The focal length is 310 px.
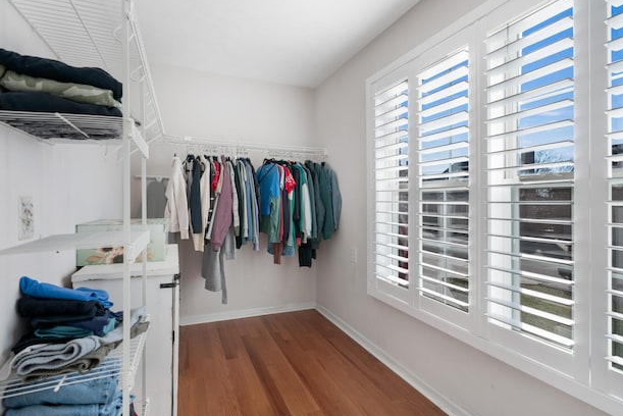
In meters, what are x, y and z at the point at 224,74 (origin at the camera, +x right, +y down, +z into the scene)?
(-0.90, -1.39, 3.16)

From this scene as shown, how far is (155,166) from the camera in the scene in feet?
9.56

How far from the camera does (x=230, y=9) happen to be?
2034 mm

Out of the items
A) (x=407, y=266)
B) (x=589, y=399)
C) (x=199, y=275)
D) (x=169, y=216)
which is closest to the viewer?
(x=589, y=399)

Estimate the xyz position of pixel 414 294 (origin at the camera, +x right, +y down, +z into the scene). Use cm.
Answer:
(66, 56, 198)

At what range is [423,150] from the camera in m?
1.87

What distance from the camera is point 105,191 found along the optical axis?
82.8 inches

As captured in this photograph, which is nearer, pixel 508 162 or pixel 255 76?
pixel 508 162

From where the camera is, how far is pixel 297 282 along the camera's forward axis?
350cm

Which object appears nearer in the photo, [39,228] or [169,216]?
[39,228]

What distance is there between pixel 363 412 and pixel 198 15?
9.10 ft

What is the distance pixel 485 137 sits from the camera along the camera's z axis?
59.0 inches

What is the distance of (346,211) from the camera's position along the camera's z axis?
2922 mm

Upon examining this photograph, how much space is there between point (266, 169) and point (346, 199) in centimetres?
82

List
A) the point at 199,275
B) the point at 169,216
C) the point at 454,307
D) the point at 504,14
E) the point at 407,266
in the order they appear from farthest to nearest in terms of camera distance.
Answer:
the point at 199,275 → the point at 169,216 → the point at 407,266 → the point at 454,307 → the point at 504,14

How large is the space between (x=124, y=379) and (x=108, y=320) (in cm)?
25

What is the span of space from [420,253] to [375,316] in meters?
0.82

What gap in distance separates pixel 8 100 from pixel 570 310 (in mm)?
2092

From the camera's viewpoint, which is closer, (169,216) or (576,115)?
(576,115)

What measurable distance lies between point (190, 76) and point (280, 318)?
263cm

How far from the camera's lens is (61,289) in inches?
41.2

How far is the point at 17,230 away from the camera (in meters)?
0.99

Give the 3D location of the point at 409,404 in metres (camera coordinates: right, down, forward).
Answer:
(0.59, 1.19, 1.86)
